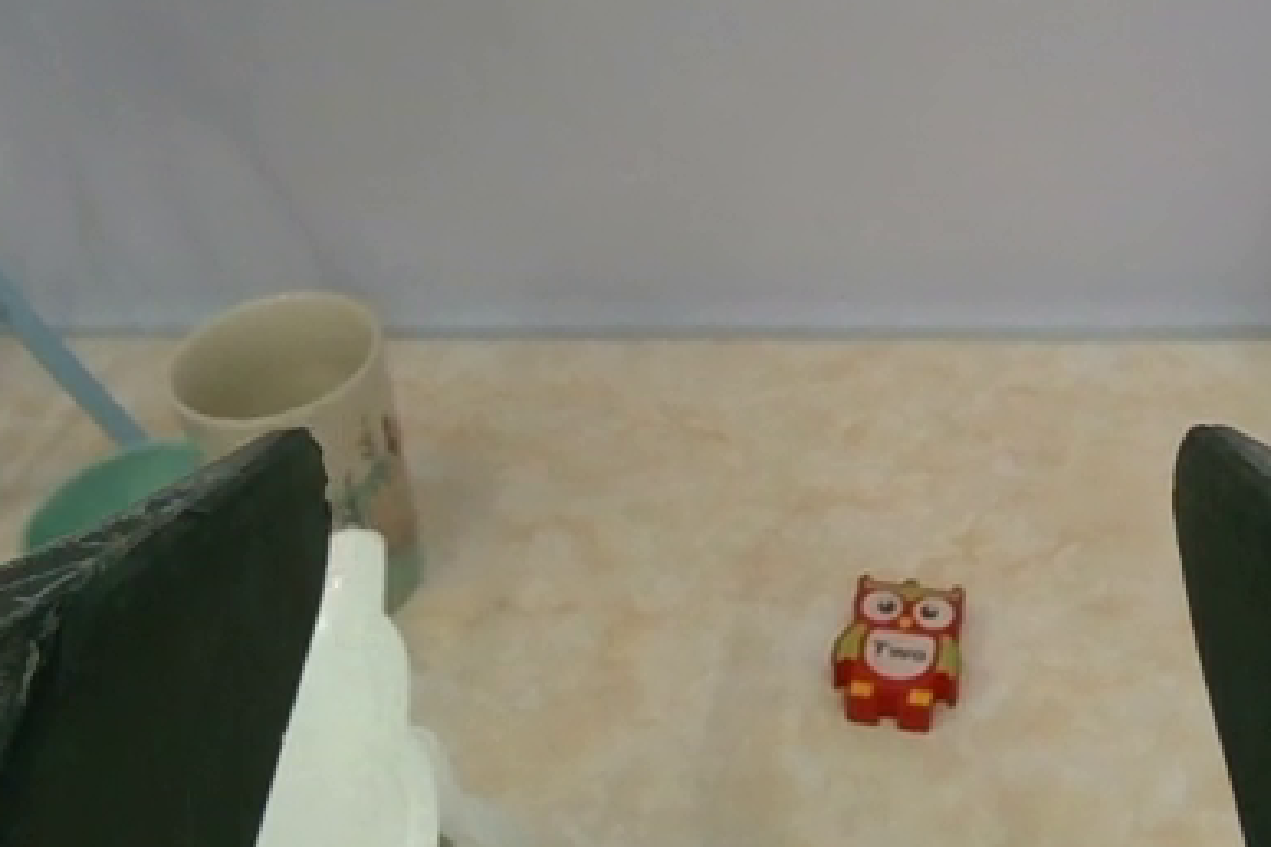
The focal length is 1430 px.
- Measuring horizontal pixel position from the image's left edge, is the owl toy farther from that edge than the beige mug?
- Yes.
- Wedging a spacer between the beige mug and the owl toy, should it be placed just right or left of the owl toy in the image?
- Left.
